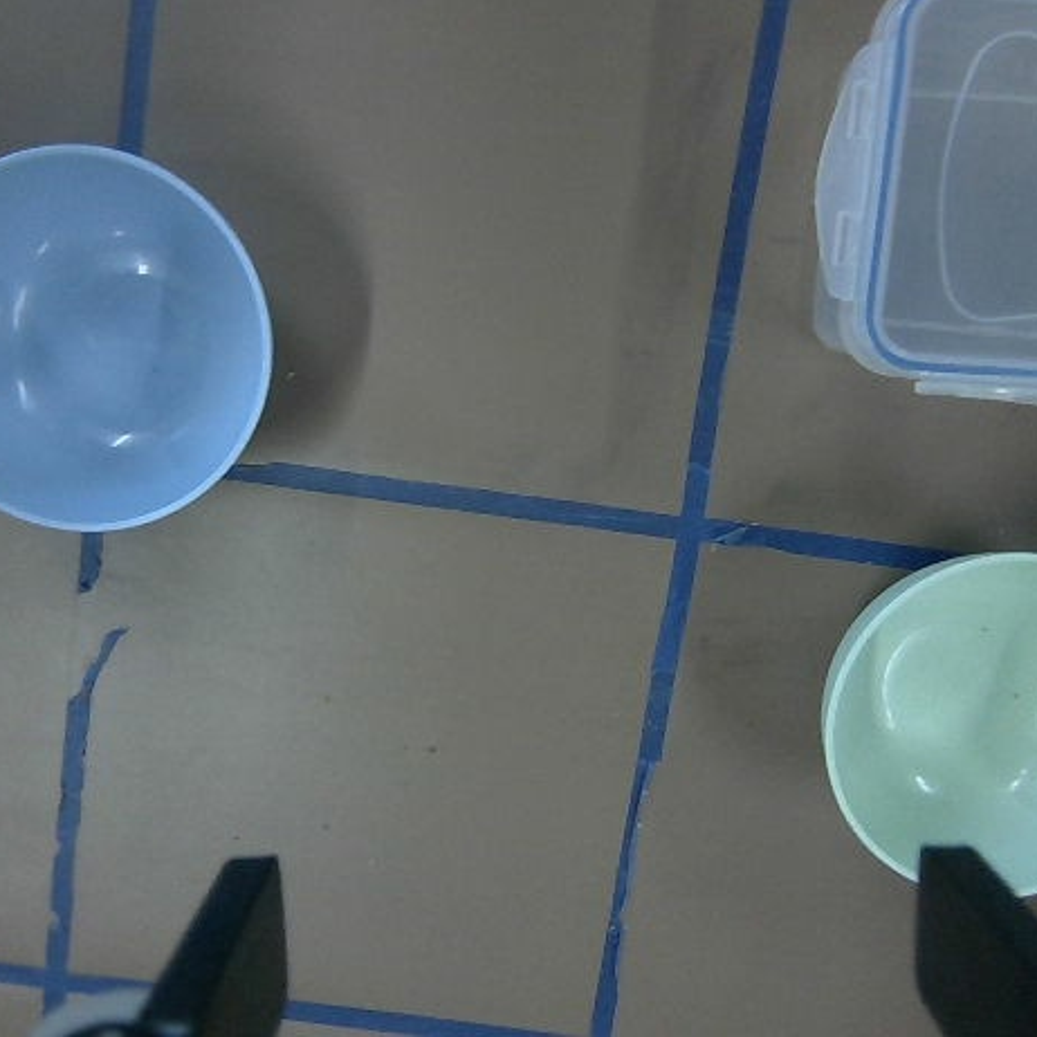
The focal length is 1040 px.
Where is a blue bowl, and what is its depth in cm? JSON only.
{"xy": [79, 328], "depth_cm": 42.4}
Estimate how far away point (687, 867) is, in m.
0.458
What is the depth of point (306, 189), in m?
0.417
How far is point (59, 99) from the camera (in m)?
0.414
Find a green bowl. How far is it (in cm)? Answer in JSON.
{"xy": [1002, 710], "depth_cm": 44.0}
